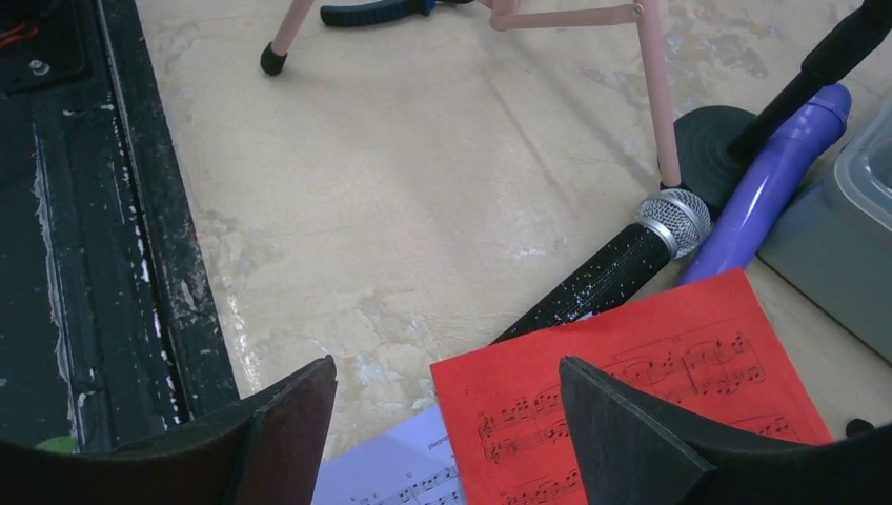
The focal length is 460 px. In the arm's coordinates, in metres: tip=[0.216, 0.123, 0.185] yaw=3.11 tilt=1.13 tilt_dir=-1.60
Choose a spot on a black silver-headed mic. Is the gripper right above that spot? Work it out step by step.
Black silver-headed mic: at (667, 231)
Spot straight below the gripper: (446, 407)
Gap right in the image ≈ 0.152 m
Gap up in the image ≈ 0.115 m
Image right, in the arm's axes = (cos(yaw), sin(yaw)) = (cos(3.11), sin(3.11)) = (-1.000, 0.032)
Image up, in the arm's axes = (-sin(yaw), cos(yaw)) = (-0.032, -1.000)
Move = gap right · image right + gap up · image up = 0.152 · (-1.000, 0.032) + 0.115 · (-0.032, -1.000) = (-0.156, -0.110) m
Goal = tip + move = (0.216, 0.123) + (-0.156, -0.110) = (0.060, 0.013) m
Distance to move = √((-0.156)² + (-0.110)²) = 0.191 m
Lined up (within 0.02 m)? 0.191 ≥ 0.02, so no
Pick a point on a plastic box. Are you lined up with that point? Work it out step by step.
Plastic box: at (825, 249)
Spot straight below the gripper: (446, 407)
Gap right in the image ≈ 0.242 m
Gap up in the image ≈ 0.093 m
Image right, in the arm's axes = (cos(yaw), sin(yaw)) = (cos(3.11), sin(3.11)) = (-1.000, 0.032)
Image up, in the arm's axes = (-sin(yaw), cos(yaw)) = (-0.032, -1.000)
Move = gap right · image right + gap up · image up = 0.242 · (-1.000, 0.032) + 0.093 · (-0.032, -1.000) = (-0.245, -0.085) m
Goal = tip + move = (0.216, 0.123) + (-0.245, -0.085) = (-0.029, 0.038) m
Distance to move = √((-0.245)² + (-0.085)²) = 0.259 m
Lined up (within 0.02 m)? 0.259 ≥ 0.02, so no
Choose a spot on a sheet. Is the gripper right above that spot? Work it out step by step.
Sheet: at (686, 342)
Spot straight below the gripper: (446, 407)
Gap right in the image ≈ 0.152 m
Gap up in the image ≈ 0.039 m
Image right, in the arm's axes = (cos(yaw), sin(yaw)) = (cos(3.11), sin(3.11)) = (-1.000, 0.032)
Image up, in the arm's axes = (-sin(yaw), cos(yaw)) = (-0.032, -1.000)
Move = gap right · image right + gap up · image up = 0.152 · (-1.000, 0.032) + 0.039 · (-0.032, -1.000) = (-0.153, -0.034) m
Goal = tip + move = (0.216, 0.123) + (-0.153, -0.034) = (0.063, 0.089) m
Distance to move = √((-0.153)² + (-0.034)²) = 0.157 m
Lined up (within 0.02 m)? 0.157 ≥ 0.02, so no
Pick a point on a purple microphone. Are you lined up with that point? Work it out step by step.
Purple microphone: at (812, 128)
Spot straight below the gripper: (446, 407)
Gap right in the image ≈ 0.264 m
Gap up in the image ≈ 0.187 m
Image right, in the arm's axes = (cos(yaw), sin(yaw)) = (cos(3.11), sin(3.11)) = (-1.000, 0.032)
Image up, in the arm's axes = (-sin(yaw), cos(yaw)) = (-0.032, -1.000)
Move = gap right · image right + gap up · image up = 0.264 · (-1.000, 0.032) + 0.187 · (-0.032, -1.000) = (-0.270, -0.179) m
Goal = tip + move = (0.216, 0.123) + (-0.270, -0.179) = (-0.054, -0.056) m
Distance to move = √((-0.270)² + (-0.179)²) = 0.324 m
Lined up (within 0.02 m)? 0.324 ≥ 0.02, so no
